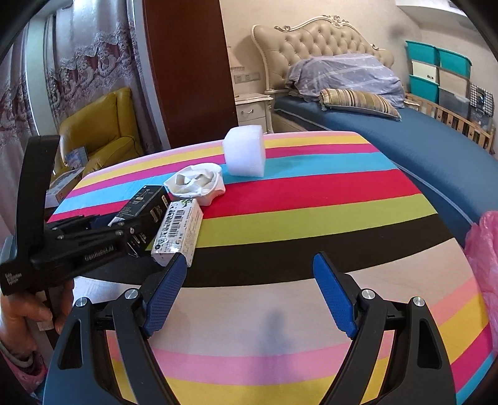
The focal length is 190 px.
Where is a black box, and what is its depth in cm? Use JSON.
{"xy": [140, 205], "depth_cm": 19.4}
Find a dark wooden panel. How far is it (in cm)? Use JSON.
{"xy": [186, 78], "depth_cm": 54.1}
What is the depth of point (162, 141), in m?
1.458
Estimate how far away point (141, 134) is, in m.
1.478
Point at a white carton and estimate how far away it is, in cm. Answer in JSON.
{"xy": [179, 230], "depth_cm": 17.7}
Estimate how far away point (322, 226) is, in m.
0.193
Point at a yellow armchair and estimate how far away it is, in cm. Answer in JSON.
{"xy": [99, 131], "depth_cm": 109.4}
